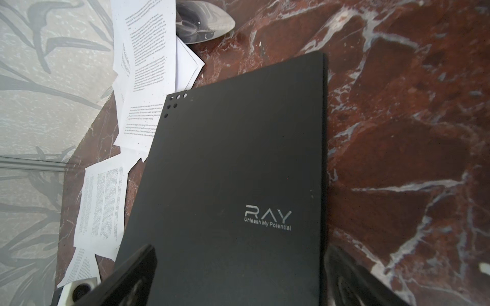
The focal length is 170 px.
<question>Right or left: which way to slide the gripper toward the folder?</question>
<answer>Left.</answer>
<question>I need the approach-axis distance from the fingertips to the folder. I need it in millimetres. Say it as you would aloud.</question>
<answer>Ninety-eight millimetres.</answer>
